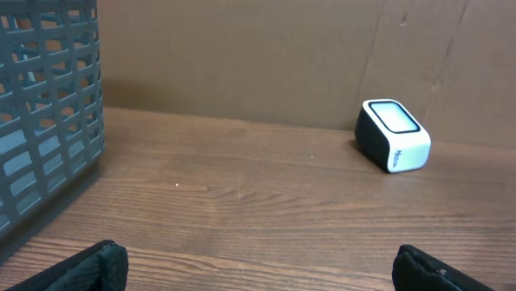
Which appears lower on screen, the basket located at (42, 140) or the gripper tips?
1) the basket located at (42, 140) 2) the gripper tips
2
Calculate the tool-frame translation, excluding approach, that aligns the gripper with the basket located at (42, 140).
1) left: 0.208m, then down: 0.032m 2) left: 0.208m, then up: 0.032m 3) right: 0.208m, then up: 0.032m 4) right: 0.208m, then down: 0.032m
1
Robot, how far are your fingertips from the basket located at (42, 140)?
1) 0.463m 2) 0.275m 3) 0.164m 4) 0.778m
2
